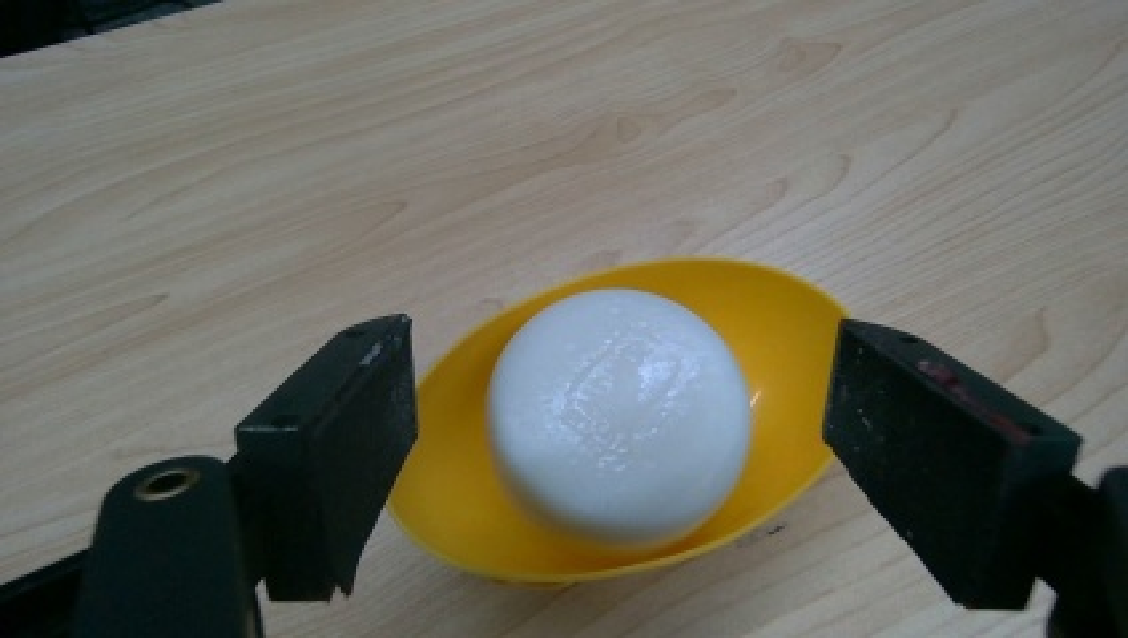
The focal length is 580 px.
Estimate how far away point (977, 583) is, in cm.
6.8
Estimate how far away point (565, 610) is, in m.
0.171
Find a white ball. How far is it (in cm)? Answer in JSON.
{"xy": [621, 408], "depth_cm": 13.5}
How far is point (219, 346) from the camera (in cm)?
21.2
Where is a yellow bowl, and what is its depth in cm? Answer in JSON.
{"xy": [772, 315], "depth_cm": 16.6}
